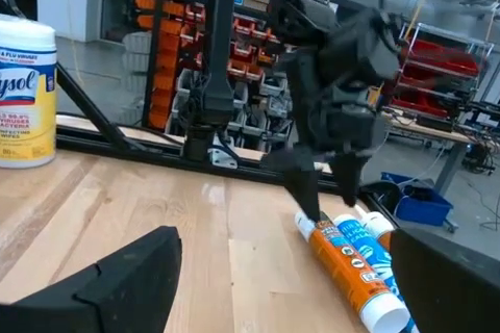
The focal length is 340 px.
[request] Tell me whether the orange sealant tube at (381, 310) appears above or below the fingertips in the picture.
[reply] below
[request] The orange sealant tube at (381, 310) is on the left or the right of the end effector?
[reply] right
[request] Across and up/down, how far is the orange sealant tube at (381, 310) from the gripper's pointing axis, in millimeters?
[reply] 127 to the right, then 204 down
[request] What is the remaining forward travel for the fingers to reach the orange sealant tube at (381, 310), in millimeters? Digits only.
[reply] 191
